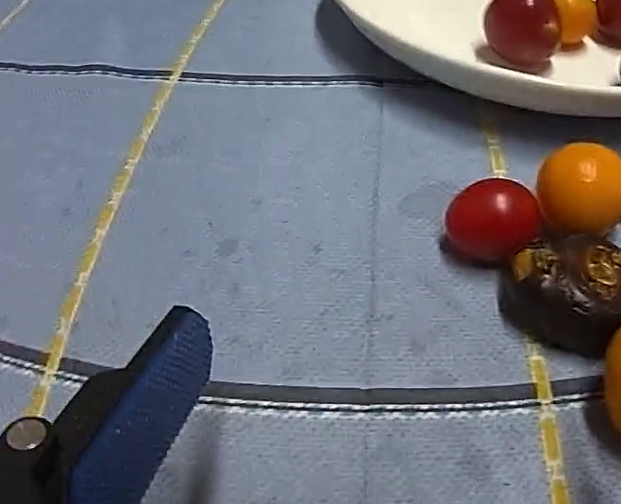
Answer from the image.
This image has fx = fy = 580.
1. Estimate the distance from the camera to point (x=463, y=294). (Unit: centimeters) Format: JSON
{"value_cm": 19.3}
2. camera distance: point (x=236, y=447) less than point (x=405, y=276)? Format: JSON
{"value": true}
3. Quick one: point (x=242, y=216) or point (x=116, y=117), which is farther out from the camera? Format: JSON
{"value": "point (x=116, y=117)"}
4. Point (x=388, y=334) is how far from the camera (centimeters)? Format: JSON
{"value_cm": 18.6}
5. How far off is point (x=277, y=292) from whoever took this picture (centimeters)? Format: JSON
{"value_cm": 19.9}
6. Q: distance between point (x=116, y=117) and point (x=388, y=334) (centimeters)? Format: JSON
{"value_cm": 17.0}
7. What is the true 3D distance from point (x=277, y=292) to point (x=463, y=294) (centimeters)? Format: JSON
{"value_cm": 6.3}
